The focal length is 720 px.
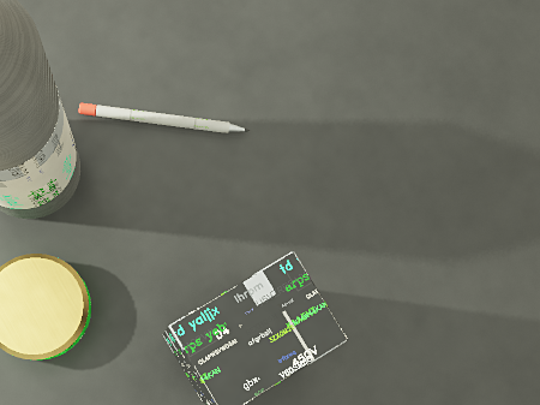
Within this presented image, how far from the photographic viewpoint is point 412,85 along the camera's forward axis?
680 mm

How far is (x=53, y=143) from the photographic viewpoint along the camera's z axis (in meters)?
0.471

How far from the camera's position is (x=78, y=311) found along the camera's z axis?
1.810 ft

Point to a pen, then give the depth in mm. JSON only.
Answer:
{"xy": [159, 118], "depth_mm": 624}

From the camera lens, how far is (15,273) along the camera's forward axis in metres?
0.550

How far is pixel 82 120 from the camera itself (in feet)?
2.039

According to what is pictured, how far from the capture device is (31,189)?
0.510 metres

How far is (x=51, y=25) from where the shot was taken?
63.5cm

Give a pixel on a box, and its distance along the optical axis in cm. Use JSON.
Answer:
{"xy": [255, 335], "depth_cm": 43.3}

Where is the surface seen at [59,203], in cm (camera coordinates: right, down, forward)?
(-17.6, 0.0, 58.8)

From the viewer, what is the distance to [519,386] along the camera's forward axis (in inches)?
25.04
